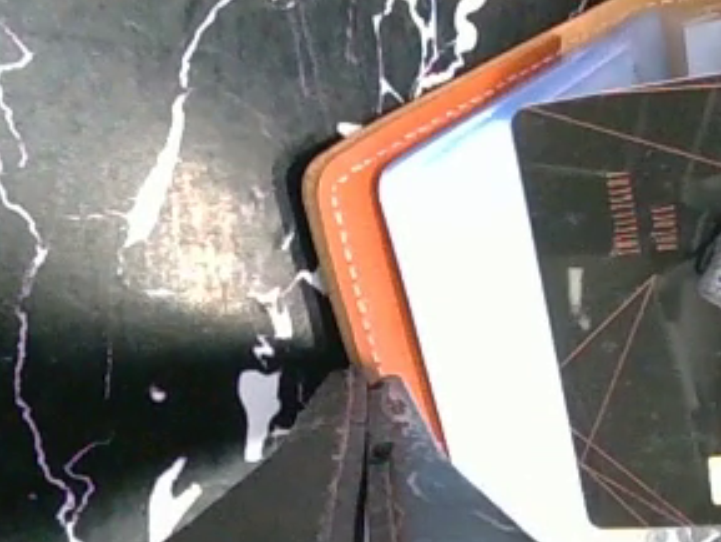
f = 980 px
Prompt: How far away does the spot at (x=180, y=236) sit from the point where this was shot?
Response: approx. 12.7 cm

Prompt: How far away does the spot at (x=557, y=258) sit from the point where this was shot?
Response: approx. 16.1 cm

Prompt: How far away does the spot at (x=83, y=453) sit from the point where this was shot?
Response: approx. 12.5 cm

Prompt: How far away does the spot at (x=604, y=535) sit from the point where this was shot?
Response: approx. 18.8 cm

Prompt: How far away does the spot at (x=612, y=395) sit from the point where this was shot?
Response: approx. 16.9 cm

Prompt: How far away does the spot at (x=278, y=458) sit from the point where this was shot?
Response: approx. 10.7 cm

